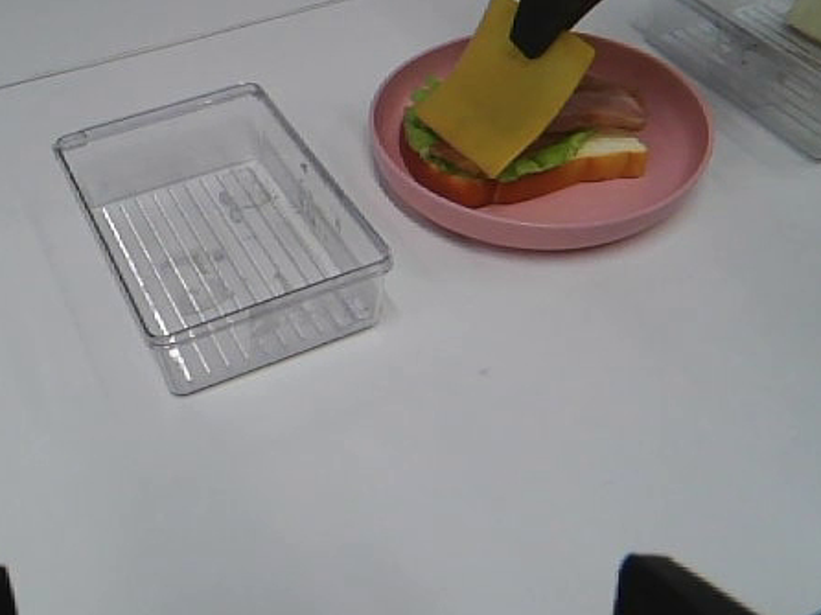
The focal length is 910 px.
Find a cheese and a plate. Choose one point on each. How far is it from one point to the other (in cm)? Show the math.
Cheese: pixel (501, 98), depth ≈ 50.9 cm
Plate: pixel (586, 214), depth ≈ 54.8 cm
Difference in the image plane ≈ 8.2 cm
Depth difference = 54.8 - 50.9 = 3.9 cm
Total distance = sqrt(difference in the image plane^2 + depth difference^2) = sqrt(8.2^2 + 3.9^2) = 9.1 cm
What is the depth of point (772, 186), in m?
0.564
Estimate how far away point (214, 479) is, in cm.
43.6
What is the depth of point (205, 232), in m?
0.556
